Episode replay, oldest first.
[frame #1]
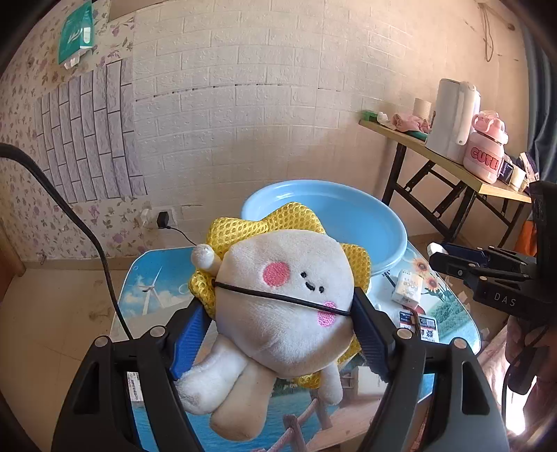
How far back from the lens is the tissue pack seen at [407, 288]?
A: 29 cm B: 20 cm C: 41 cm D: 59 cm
A
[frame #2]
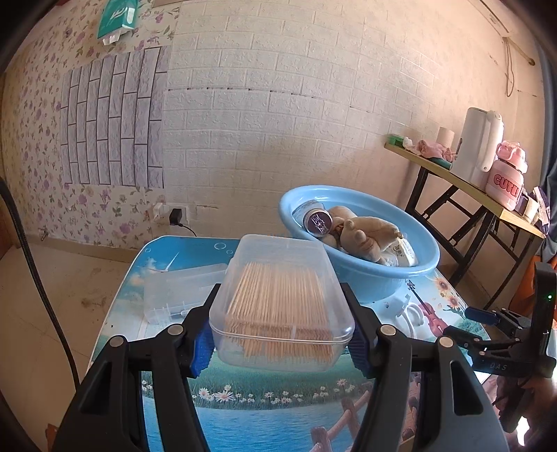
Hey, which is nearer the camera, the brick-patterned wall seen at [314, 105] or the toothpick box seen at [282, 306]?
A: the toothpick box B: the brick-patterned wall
A
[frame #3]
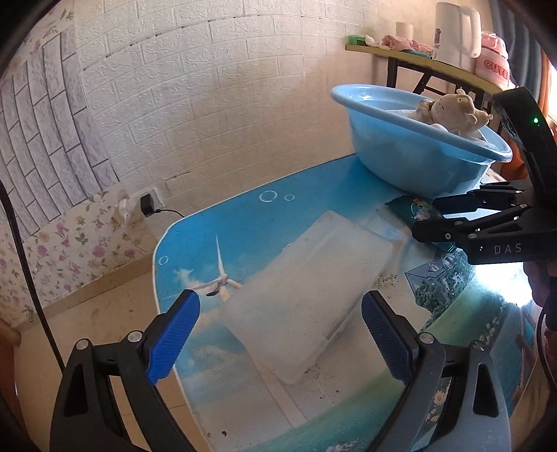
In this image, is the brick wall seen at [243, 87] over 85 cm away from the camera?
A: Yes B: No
B
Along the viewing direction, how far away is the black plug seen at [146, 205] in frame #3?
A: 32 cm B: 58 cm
B
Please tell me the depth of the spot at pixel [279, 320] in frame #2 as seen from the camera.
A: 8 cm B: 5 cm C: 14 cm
A
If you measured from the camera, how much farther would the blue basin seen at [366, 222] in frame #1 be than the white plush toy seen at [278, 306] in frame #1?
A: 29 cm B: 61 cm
A
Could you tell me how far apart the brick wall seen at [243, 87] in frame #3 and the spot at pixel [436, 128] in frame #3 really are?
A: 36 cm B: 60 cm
B
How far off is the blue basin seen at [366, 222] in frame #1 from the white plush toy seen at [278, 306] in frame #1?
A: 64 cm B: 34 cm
B
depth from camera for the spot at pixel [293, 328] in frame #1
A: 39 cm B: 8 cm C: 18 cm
B
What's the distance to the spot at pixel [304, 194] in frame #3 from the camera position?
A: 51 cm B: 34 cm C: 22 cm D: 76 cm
C
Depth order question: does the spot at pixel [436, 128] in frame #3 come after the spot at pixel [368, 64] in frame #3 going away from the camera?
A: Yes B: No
B
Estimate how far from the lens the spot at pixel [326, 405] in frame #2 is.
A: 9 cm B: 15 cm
B
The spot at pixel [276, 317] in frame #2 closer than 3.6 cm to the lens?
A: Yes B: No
B
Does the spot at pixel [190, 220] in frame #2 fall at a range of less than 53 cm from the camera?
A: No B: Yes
A
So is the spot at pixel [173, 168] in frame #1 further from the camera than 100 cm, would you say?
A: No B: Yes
A
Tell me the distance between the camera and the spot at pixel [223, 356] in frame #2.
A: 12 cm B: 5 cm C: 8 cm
C
